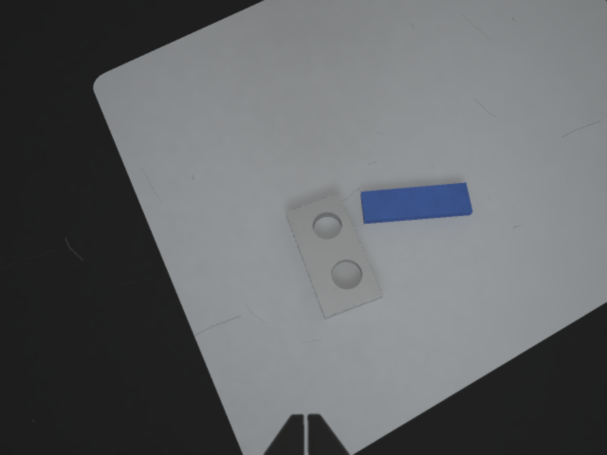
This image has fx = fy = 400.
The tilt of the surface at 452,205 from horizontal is 0°.
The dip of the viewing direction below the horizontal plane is 68°.
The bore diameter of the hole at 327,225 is 1.9 cm.
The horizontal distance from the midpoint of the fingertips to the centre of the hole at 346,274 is 7.3 cm.
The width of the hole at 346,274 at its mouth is 1.9 cm.
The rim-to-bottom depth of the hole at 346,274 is 0.6 cm.
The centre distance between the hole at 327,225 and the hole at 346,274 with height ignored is 3.5 cm.
